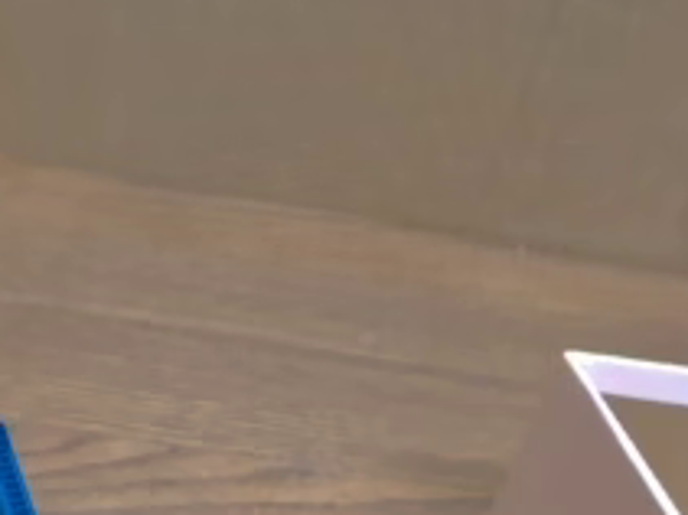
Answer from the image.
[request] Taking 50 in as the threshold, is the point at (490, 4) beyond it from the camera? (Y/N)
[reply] N
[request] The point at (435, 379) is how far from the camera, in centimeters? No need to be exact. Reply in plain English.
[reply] In camera coordinates, the point at (435, 379) has a depth of 50 cm.
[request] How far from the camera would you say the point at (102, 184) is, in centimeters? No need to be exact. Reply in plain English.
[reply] The point at (102, 184) lies at roughly 59 cm from the camera.
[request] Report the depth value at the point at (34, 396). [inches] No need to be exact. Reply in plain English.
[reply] The point at (34, 396) lies at roughly 16 in from the camera.
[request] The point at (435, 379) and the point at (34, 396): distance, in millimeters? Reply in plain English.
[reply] The actual distance between the point at (435, 379) and the point at (34, 396) is close to 189 mm.
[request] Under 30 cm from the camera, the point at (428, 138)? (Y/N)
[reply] N
